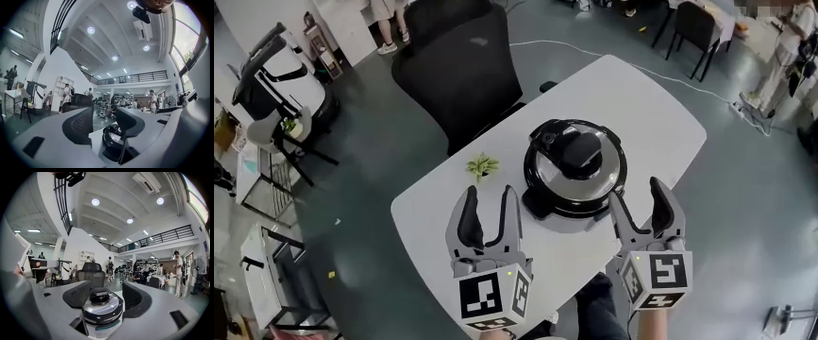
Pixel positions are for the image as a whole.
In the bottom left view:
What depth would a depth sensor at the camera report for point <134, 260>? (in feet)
roughly 13.7 feet
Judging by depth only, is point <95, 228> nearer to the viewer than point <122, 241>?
yes
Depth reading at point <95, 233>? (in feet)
roughly 23.6 feet
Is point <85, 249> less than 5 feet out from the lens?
no
